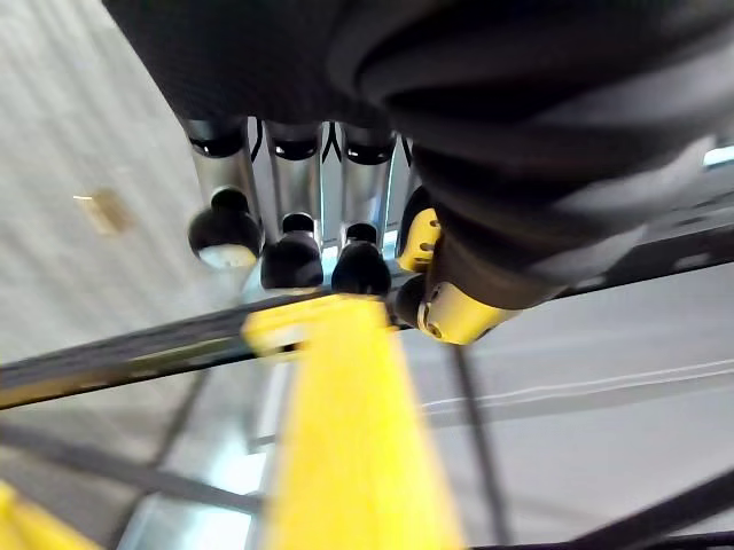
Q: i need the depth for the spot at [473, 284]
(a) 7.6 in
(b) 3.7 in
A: b
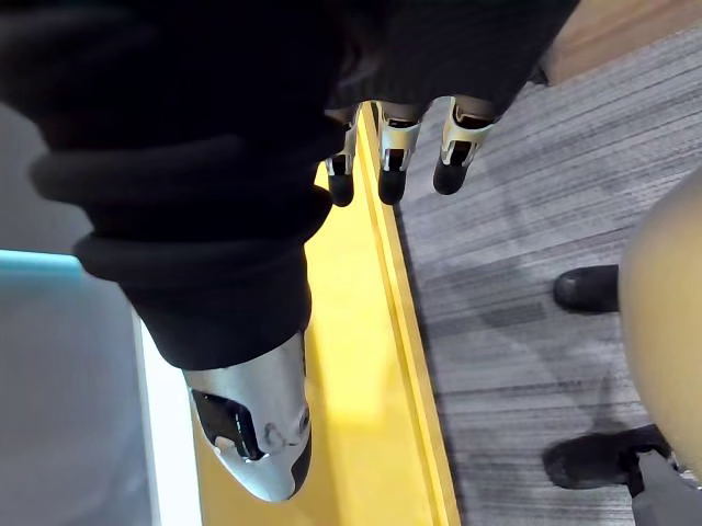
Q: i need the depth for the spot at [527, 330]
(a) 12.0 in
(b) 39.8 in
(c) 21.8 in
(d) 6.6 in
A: c
